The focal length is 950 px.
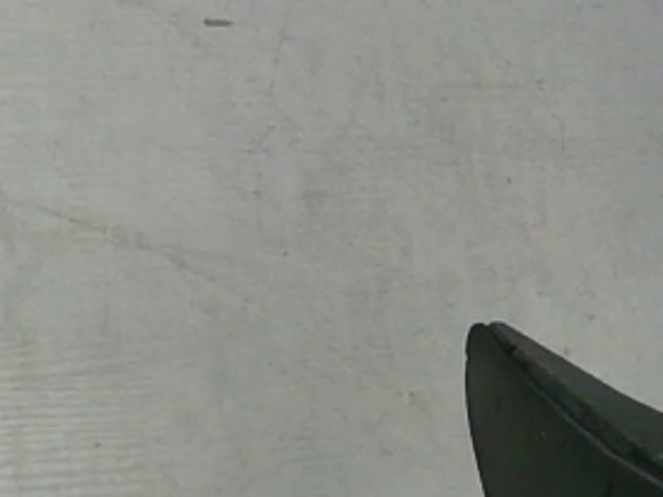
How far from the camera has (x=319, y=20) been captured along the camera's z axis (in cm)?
40.5

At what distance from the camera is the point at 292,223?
369 millimetres

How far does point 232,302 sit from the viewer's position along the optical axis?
1.149 feet

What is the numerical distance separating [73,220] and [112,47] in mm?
76

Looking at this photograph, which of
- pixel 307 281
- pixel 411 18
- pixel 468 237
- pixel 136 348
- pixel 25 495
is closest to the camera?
pixel 25 495

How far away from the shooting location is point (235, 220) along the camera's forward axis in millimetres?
361

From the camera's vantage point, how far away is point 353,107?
1.295ft

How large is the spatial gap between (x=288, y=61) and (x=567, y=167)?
0.13 metres

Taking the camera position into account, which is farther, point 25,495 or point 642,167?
point 642,167

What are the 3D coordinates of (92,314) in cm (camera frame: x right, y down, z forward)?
(-8.5, 2.4, 33.2)

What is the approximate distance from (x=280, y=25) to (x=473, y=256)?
125 millimetres

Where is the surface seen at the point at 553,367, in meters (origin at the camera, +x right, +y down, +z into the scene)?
(0.027, 0.015, 0.122)

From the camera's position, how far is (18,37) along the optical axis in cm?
35.8

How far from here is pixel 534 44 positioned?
43.6 cm

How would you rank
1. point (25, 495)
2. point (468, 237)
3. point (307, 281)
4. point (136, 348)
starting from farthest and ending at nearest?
point (468, 237) → point (307, 281) → point (136, 348) → point (25, 495)

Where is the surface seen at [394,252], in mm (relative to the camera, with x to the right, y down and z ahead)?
(24, 1, 378)

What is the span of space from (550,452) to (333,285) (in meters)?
0.25

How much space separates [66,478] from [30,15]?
179 mm

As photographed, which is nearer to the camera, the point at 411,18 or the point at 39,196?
the point at 39,196

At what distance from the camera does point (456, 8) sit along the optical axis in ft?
1.41

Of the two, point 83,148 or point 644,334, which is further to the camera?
point 644,334

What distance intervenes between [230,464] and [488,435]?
20.3 centimetres

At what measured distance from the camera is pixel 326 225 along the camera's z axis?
37.3 centimetres
